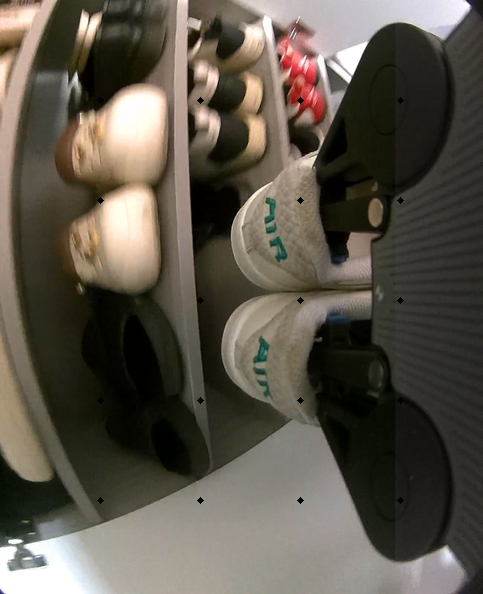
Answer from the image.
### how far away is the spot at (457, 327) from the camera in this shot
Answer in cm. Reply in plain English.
From the lens, the spot at (457, 327) is about 3.8 cm away.

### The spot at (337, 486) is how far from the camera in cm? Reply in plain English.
The range from the camera to the spot at (337, 486) is 26.6 cm.

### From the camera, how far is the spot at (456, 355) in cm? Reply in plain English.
In camera coordinates, the spot at (456, 355) has a depth of 3.8 cm.

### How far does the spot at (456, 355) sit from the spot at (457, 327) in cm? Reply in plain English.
Going straight from the spot at (457, 327) to the spot at (456, 355) covers 0.5 cm.

